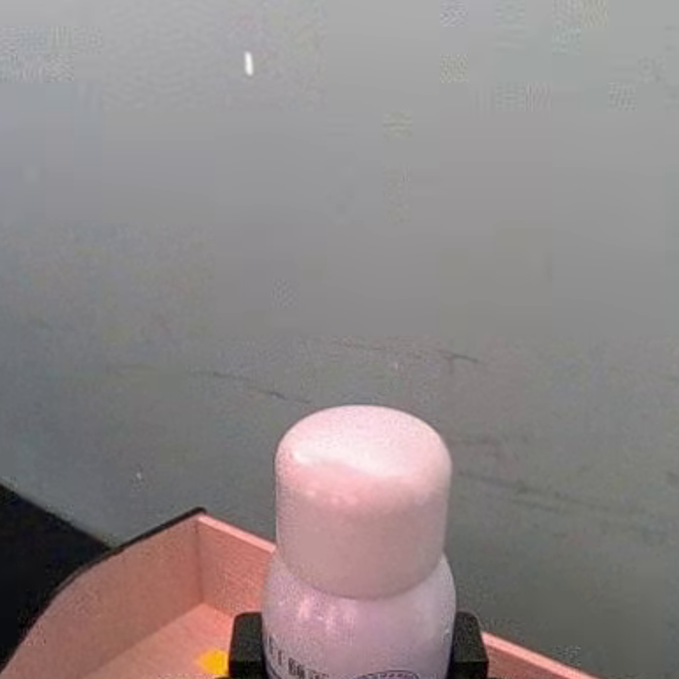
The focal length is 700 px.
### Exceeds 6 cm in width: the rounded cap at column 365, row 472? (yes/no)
No

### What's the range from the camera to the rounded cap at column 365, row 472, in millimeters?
Approximately 119 mm

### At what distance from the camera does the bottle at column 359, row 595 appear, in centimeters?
Approximately 12.7 cm

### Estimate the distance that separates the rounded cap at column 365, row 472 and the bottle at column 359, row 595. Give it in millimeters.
Approximately 24 mm

